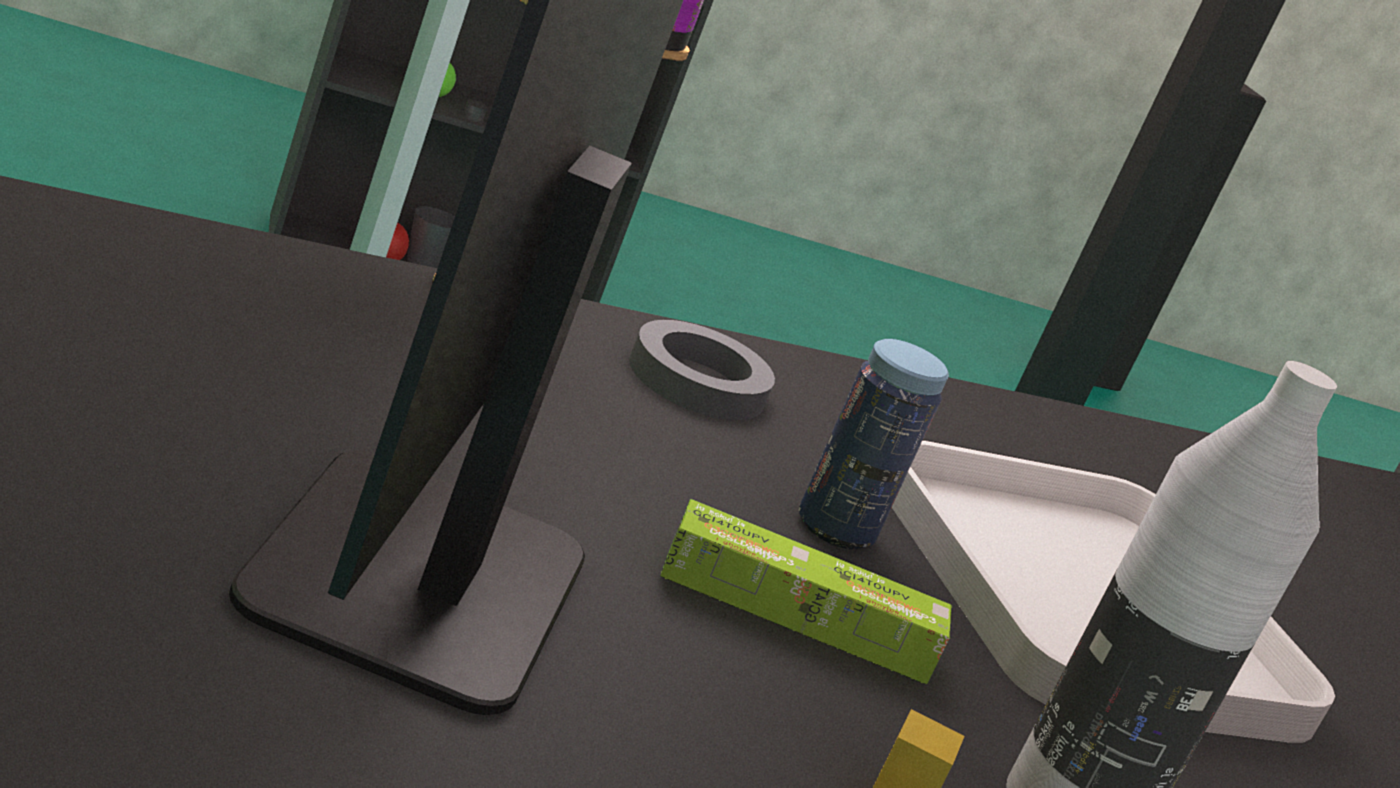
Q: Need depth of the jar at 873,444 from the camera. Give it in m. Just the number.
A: 1.39
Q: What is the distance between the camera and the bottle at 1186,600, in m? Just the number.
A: 1.12
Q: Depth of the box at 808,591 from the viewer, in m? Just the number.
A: 1.29
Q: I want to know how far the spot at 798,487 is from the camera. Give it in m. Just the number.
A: 1.49
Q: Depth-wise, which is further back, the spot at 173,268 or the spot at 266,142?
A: spot at 266,142
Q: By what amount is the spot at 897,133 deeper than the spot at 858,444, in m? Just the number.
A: 2.69
